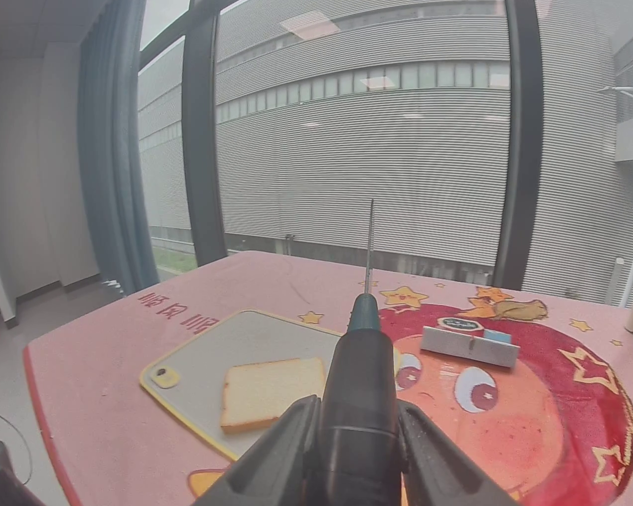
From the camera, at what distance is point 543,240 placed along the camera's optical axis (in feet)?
1.963

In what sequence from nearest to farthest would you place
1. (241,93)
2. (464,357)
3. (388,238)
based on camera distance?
(464,357) → (388,238) → (241,93)

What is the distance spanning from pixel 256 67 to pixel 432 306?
4.127 ft

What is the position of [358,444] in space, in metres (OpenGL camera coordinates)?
(0.010, -0.051, -0.058)

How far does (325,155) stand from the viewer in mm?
993

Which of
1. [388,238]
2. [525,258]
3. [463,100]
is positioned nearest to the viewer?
[525,258]

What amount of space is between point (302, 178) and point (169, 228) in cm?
120.2

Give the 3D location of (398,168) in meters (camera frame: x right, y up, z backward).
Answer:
(0.280, 0.301, -0.855)

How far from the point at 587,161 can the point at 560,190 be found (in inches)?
4.85

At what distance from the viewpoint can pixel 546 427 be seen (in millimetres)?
139

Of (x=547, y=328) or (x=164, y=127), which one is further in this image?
(x=164, y=127)

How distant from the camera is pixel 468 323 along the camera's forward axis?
12.30 inches

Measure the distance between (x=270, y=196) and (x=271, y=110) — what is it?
0.388 meters

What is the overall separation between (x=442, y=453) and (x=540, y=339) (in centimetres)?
34.0

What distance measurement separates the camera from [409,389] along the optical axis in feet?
0.719

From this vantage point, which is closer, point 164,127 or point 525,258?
point 525,258

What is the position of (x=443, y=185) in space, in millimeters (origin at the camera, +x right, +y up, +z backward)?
(420, 233, -788)

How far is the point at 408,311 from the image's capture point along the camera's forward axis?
361 millimetres

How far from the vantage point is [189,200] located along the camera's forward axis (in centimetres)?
132.6

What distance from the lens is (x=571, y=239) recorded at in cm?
55.0

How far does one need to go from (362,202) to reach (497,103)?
582mm

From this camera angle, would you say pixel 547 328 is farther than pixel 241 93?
No

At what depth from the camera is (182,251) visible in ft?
5.739
